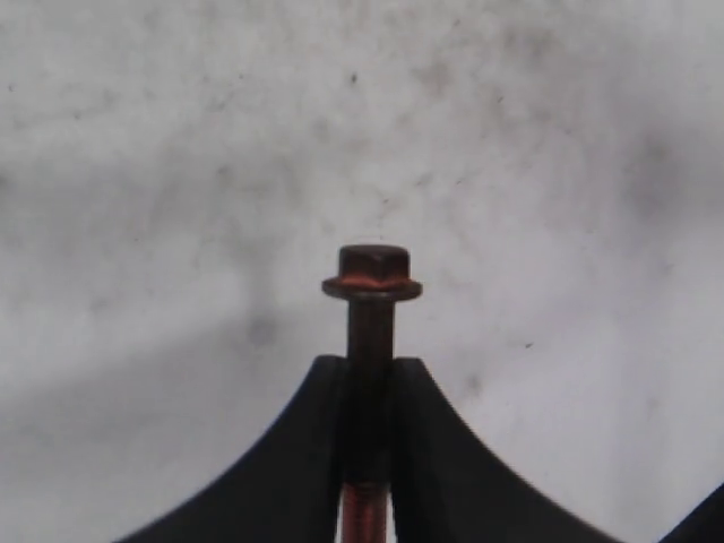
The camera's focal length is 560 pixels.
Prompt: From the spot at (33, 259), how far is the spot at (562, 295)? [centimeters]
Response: 21 centimeters

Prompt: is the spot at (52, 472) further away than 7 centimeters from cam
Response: yes

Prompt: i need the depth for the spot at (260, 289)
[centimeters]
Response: 19 centimeters

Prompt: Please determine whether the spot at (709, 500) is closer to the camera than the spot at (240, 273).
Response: no

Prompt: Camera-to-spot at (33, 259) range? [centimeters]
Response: 15 centimeters

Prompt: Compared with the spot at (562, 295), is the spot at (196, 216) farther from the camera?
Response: no

